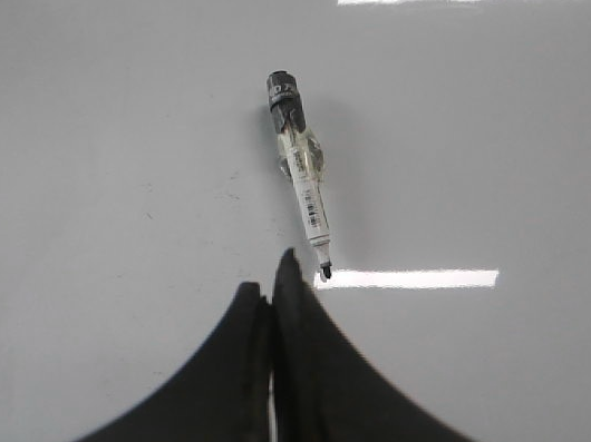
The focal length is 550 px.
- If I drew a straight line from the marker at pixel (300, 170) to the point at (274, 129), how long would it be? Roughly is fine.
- That's roughly 5 centimetres.
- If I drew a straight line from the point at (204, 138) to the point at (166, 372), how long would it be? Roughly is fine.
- That's roughly 15 centimetres.
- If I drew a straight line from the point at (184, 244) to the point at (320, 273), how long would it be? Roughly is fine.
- That's roughly 9 centimetres.
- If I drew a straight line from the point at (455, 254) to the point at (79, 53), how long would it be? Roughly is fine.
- That's roughly 29 centimetres.
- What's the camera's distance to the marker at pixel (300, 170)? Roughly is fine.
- The depth is 34 centimetres.
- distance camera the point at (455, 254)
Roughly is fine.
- It's 36 centimetres away.
